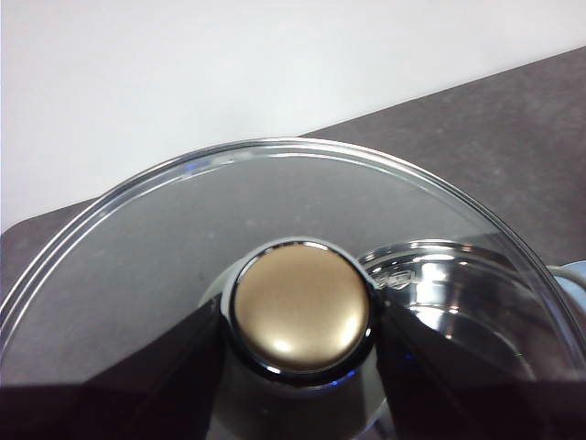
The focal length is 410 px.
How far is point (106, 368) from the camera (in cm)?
15.8
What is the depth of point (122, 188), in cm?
18.0
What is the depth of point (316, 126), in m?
0.844
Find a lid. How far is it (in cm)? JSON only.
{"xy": [265, 288], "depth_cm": 10.9}
